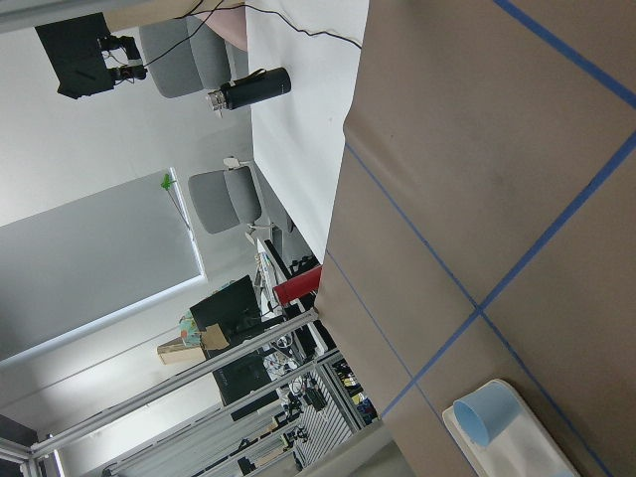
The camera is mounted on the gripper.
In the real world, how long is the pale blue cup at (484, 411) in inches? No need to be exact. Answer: 4 inches
